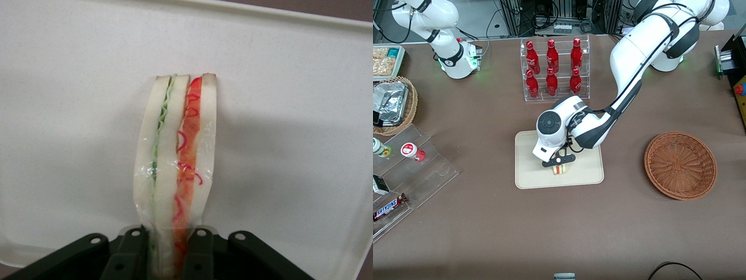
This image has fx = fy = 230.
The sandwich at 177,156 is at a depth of 141 mm.
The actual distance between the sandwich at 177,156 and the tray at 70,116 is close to 118 mm.
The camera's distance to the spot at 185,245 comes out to 122 mm.
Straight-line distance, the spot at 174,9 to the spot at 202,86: 63 mm.
